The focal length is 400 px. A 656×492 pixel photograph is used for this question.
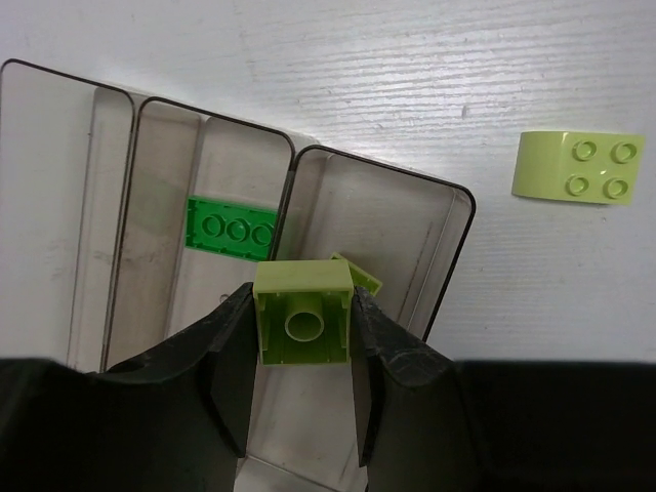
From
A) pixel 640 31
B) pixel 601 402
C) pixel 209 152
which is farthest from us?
pixel 209 152

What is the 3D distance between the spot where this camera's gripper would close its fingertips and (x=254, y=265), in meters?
0.110

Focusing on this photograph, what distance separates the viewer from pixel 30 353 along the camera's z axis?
30.4 centimetres

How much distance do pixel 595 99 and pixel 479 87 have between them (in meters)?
0.055

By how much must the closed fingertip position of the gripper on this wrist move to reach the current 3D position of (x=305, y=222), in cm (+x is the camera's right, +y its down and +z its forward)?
(-0.3, -3.3, 9.0)

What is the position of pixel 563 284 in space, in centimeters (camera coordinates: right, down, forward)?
(13.1, 1.9, 21.6)

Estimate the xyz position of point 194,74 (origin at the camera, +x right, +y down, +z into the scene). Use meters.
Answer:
(-0.075, -0.104, 0.237)

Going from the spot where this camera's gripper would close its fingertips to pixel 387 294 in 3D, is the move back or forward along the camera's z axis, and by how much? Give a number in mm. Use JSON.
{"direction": "forward", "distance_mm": 89}

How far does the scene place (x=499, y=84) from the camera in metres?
0.202

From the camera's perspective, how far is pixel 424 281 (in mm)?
232

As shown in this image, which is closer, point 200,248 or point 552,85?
point 552,85

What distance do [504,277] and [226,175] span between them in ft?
0.565

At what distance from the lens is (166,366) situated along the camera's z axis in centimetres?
7.4

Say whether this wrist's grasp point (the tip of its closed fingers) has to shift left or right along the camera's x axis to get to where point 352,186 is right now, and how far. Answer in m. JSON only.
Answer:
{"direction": "right", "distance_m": 0.023}

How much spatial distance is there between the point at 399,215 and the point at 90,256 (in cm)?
21.5

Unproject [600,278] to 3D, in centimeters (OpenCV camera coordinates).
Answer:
(14.8, 1.5, 21.1)

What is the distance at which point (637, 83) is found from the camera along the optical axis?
18.9 centimetres

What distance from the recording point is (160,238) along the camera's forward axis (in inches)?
9.34

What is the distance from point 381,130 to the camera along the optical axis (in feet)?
0.722

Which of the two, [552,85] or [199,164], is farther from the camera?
[199,164]

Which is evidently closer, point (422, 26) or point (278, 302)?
point (278, 302)

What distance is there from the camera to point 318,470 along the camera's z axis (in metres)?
0.276

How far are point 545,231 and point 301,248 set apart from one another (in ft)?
0.443

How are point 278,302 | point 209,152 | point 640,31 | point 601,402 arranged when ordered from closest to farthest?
point 601,402, point 278,302, point 640,31, point 209,152

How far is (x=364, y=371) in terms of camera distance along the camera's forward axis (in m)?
0.098

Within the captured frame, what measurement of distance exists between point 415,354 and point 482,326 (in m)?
0.167

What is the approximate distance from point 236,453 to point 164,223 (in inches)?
6.58
